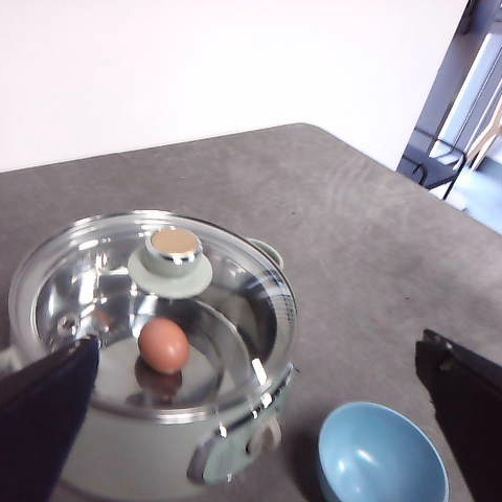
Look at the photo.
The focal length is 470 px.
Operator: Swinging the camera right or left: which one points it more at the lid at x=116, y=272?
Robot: left
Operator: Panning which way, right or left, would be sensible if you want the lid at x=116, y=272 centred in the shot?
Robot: left
